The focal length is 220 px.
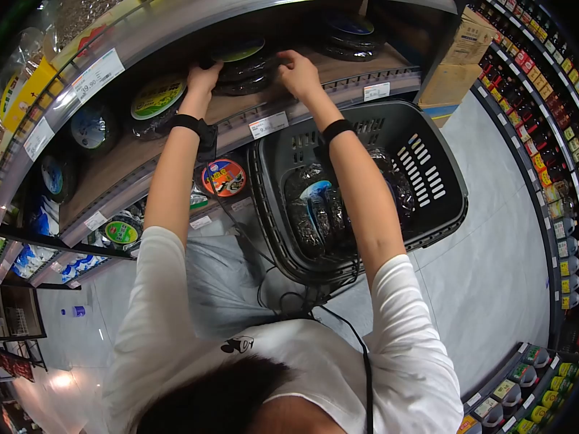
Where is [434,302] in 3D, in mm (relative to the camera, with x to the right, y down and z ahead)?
(638, 363, 766)

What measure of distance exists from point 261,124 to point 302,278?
326mm

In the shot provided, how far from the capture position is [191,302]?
0.382 meters

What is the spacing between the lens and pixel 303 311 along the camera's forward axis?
480mm

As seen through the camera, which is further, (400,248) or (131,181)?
(131,181)

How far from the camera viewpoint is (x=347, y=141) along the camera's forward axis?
0.285m

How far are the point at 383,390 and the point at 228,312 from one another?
0.358 m

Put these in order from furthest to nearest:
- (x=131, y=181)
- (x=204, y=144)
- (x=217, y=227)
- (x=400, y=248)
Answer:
(x=217, y=227), (x=131, y=181), (x=204, y=144), (x=400, y=248)

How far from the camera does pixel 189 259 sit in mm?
394

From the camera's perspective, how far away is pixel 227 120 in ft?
1.343

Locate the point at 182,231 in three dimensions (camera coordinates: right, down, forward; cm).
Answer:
(-14.2, 2.0, 27.2)

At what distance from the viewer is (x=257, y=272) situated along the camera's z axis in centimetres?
74.8

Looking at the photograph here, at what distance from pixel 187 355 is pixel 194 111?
0.333 metres

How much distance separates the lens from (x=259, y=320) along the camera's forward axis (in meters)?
0.476

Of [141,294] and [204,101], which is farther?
[204,101]

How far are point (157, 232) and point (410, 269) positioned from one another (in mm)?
309

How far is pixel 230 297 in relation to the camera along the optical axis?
0.443 meters

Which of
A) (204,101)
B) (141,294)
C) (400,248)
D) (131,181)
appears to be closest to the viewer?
(141,294)

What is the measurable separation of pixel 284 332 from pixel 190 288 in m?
0.193

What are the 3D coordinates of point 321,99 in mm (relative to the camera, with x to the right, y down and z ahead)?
(51, -178, 301)

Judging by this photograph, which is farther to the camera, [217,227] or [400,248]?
[217,227]

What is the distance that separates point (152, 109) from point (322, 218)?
0.544m

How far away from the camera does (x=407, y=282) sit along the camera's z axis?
0.712ft
